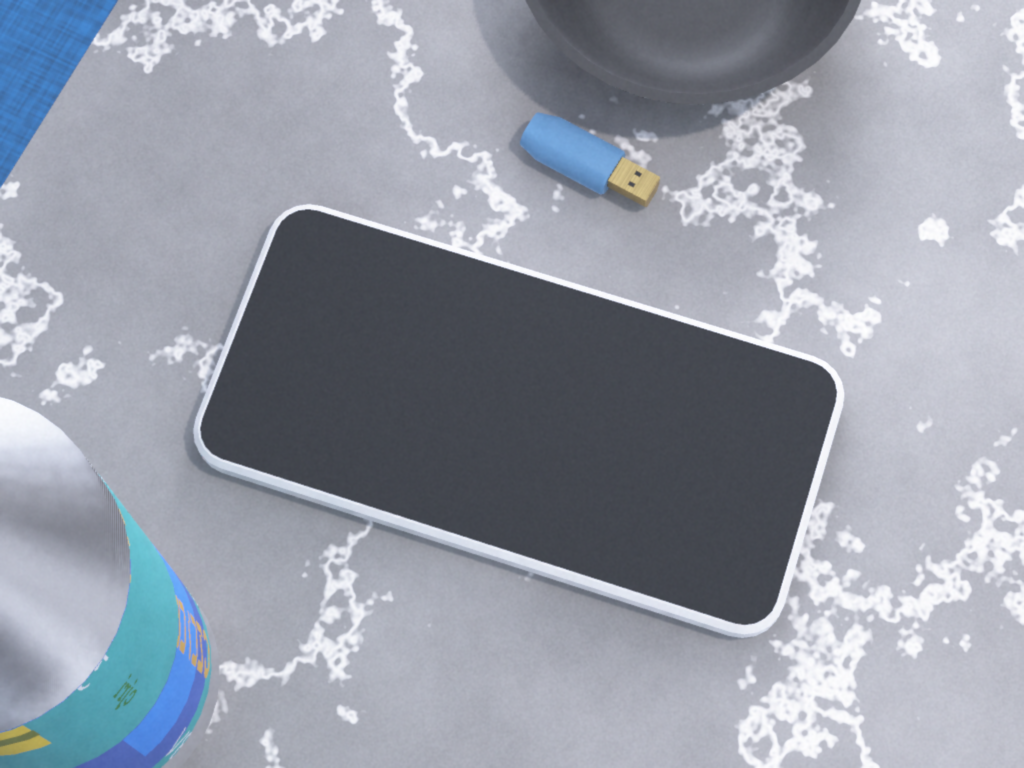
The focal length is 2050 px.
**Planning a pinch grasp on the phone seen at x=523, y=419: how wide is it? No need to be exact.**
8 cm

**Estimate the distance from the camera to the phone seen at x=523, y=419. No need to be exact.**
53 cm

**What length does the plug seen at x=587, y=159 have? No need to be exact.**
4 cm

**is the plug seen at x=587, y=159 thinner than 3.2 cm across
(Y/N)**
Y

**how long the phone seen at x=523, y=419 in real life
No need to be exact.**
16 cm

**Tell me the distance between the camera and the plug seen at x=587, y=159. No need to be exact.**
55 cm

